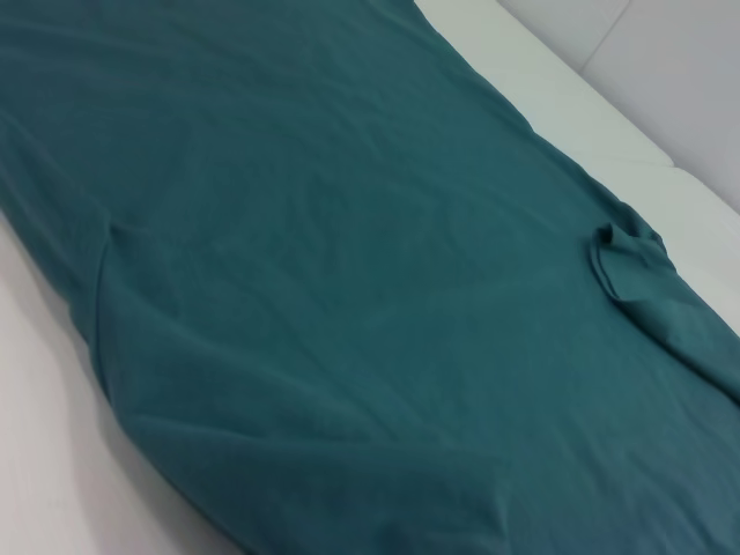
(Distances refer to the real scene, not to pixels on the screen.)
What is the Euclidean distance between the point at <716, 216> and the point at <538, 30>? 40 cm.
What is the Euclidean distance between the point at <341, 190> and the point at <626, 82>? 66 cm.
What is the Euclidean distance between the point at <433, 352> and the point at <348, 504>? 11 cm.
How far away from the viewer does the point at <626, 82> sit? 92 cm.
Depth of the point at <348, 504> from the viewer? 24 cm.
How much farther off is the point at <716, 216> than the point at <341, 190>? 36 cm.
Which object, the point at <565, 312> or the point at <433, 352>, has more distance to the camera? The point at <565, 312>.
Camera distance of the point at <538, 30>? 101 cm.
